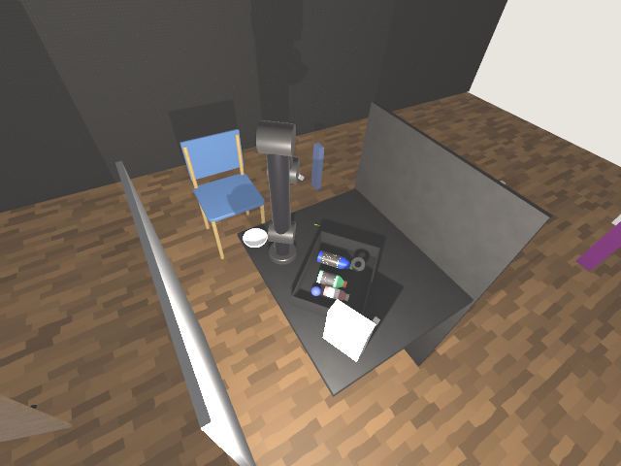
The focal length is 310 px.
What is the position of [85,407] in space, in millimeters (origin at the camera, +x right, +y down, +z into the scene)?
(-1283, 995, 1750)

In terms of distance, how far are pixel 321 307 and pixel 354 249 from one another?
403mm

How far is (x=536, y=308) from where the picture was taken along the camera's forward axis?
7.672 ft

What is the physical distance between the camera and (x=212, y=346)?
6.630ft

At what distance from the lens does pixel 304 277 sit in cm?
139.9

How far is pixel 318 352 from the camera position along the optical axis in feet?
3.904

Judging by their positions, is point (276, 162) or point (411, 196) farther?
point (411, 196)

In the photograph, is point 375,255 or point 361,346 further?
point 375,255

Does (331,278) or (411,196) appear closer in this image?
(331,278)

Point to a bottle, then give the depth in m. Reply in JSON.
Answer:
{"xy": [336, 293], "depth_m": 1.320}

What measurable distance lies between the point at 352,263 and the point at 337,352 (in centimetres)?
40.1

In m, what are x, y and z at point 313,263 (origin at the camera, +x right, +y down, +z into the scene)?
(0.016, 0.147, 1.475)

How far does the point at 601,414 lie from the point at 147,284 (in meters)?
3.104

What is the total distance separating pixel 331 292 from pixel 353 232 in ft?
1.397

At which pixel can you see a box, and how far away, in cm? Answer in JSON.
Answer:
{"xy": [347, 329], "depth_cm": 105.9}

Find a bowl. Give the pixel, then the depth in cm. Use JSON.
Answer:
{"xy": [254, 238], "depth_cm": 156.3}

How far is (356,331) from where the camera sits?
1029 mm

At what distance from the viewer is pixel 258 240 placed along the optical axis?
155.5 cm

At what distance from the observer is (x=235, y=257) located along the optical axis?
251.7 centimetres

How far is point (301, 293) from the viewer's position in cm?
136.0
